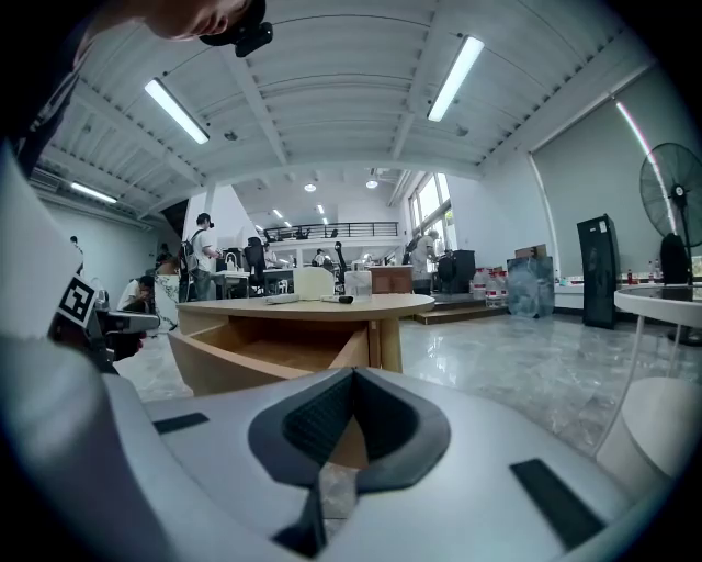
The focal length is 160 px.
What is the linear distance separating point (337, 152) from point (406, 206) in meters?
4.380

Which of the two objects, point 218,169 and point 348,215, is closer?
point 218,169

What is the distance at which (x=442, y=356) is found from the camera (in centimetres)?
103.0

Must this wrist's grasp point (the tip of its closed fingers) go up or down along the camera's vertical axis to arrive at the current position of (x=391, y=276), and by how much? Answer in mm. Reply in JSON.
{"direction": "up", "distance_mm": 157}

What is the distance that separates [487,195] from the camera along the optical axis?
2.643 meters

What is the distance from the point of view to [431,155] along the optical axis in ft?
8.406

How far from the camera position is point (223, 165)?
2285mm

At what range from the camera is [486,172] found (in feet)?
8.139

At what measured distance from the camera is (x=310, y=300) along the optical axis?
514mm

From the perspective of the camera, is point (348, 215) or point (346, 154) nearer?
point (346, 154)

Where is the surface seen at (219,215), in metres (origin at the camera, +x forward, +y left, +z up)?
(2.752, 2.772, 1.413)

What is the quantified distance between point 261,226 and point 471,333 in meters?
7.484

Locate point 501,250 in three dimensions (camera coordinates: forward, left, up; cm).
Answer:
(253.0, -285.4, 63.4)

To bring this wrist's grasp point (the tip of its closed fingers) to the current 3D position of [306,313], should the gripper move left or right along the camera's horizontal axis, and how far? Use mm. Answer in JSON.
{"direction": "left", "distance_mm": 73}

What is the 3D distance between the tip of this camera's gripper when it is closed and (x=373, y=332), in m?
0.188

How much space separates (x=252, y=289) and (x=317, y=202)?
4.742 metres

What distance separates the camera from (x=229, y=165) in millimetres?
2339

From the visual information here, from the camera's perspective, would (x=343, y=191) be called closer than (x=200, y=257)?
No

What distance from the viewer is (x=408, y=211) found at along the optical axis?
6080 mm

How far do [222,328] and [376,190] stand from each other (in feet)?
23.586

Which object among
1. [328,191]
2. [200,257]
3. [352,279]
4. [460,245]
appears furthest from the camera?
[328,191]

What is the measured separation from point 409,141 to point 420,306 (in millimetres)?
3303

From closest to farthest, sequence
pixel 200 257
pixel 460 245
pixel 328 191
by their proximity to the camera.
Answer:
pixel 200 257, pixel 460 245, pixel 328 191

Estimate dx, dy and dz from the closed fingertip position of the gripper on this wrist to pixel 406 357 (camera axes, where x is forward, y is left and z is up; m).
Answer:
(0.995, -0.386, -0.475)

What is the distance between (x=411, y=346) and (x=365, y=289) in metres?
1.150

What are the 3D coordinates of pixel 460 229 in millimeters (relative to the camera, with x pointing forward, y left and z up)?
(3805, -2799, 1412)

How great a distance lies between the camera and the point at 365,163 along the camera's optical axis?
2.547 metres
